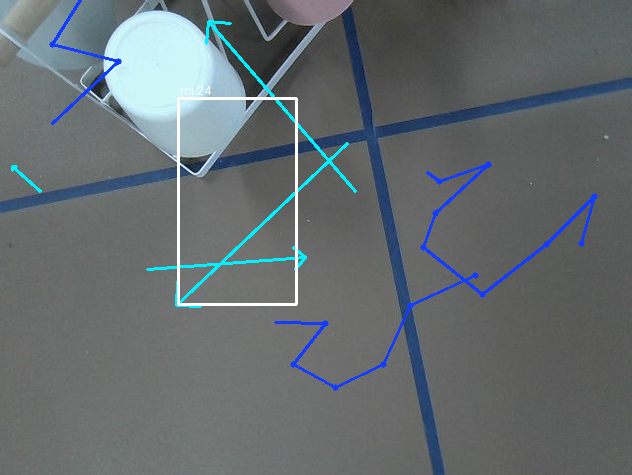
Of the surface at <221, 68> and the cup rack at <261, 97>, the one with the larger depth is the cup rack at <261, 97>.
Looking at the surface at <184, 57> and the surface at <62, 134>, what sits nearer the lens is the surface at <184, 57>.
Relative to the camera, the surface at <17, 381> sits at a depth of 39.7 centimeters.
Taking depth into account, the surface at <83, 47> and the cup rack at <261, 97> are 14.1 centimeters apart.
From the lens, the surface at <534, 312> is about 39.1 centimeters away.
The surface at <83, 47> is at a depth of 30.3 centimeters.
